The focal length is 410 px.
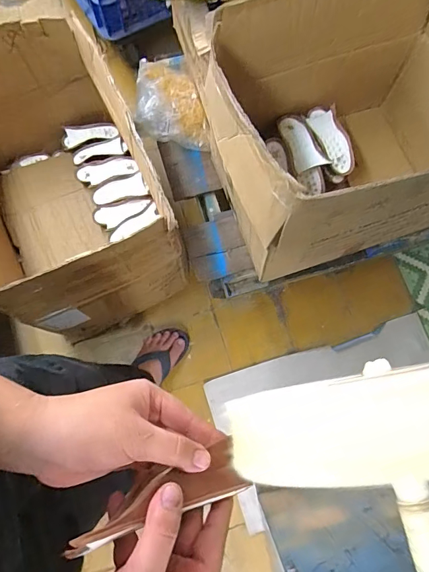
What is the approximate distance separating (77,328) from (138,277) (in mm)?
275

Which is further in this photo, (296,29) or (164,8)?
(164,8)

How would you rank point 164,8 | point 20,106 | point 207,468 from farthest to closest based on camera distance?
point 164,8, point 20,106, point 207,468

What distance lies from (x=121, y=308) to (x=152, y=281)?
0.139 meters

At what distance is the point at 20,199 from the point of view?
1.303 metres

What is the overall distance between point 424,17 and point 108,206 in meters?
0.937

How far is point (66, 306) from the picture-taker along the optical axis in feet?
3.240

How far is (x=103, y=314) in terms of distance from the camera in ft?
3.658

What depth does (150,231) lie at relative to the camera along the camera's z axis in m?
0.864

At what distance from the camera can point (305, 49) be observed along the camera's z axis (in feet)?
2.828

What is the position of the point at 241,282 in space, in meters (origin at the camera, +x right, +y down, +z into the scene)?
(0.070, -0.009, 1.071)

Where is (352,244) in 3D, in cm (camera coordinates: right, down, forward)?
(31.7, -9.4, 93.7)

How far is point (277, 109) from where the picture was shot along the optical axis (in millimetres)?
1026

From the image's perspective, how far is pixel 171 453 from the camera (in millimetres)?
330

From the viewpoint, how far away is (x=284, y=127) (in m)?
1.011

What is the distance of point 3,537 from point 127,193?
102.6 cm

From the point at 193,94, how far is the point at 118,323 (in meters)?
0.674

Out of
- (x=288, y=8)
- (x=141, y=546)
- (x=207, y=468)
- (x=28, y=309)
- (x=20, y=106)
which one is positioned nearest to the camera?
(x=141, y=546)

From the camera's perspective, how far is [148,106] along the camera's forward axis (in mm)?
1084

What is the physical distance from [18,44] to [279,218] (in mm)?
853

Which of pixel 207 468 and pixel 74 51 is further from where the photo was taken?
pixel 74 51

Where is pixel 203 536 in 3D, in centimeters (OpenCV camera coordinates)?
(-0.9, 21.7, 35.4)

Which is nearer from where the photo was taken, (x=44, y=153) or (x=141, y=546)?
(x=141, y=546)
